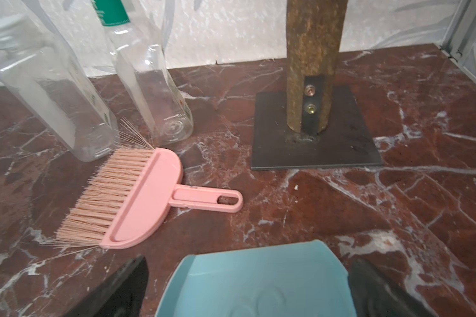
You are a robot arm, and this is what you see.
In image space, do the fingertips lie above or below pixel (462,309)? above
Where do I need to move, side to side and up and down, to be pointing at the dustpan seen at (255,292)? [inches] 0.2 to the right, then 3.4 down
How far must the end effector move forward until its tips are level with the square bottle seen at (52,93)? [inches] 7.0
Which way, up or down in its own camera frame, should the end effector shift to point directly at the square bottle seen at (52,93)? up
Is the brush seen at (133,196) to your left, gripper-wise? yes
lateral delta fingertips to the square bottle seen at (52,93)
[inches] 8.8 to the left
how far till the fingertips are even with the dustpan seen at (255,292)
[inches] 1.6
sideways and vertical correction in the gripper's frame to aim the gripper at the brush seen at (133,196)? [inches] 5.2 to the left, then 2.8 down
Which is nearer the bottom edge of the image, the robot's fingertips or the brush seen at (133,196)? the robot's fingertips
